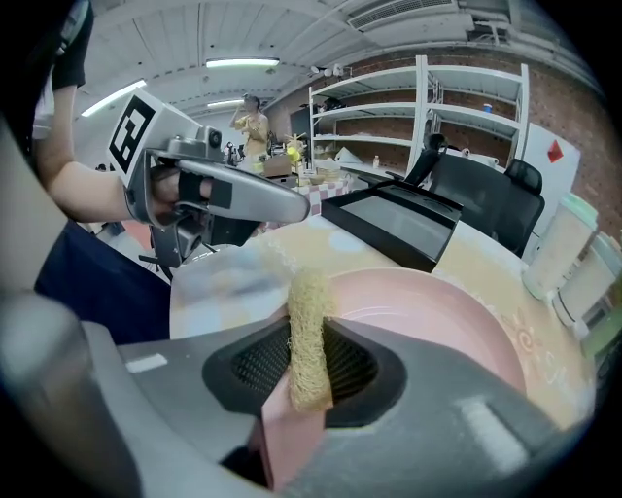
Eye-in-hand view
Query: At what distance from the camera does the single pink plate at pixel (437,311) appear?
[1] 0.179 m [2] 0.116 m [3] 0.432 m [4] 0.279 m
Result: 2
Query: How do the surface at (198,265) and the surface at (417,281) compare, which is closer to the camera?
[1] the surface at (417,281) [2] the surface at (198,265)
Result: 1
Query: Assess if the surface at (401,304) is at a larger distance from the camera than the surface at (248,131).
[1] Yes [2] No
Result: 2
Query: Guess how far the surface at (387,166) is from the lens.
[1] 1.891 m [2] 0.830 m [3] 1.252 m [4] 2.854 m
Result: 1
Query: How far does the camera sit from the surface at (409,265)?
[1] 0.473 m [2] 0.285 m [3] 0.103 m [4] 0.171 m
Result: 4
